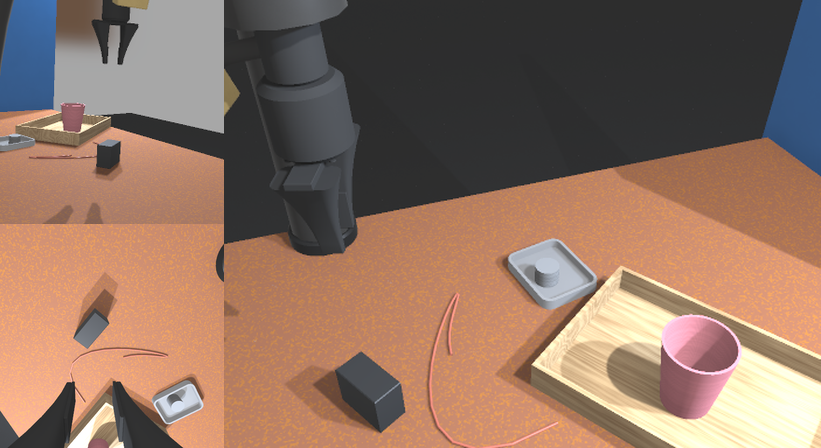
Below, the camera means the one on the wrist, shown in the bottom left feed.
The 3D distance between the block at (91,328) and the cylinder at (175,402) comes to 256 millimetres.
Out of the block at (91,328) and the cylinder at (175,402), the one further from the camera is the cylinder.
Measured point to point, the tray at (185,395) and the point at (146,388) are 95 millimetres apart.
With the point at (210,270) set to zero depth, the point at (183,441) sits at 126 millimetres.
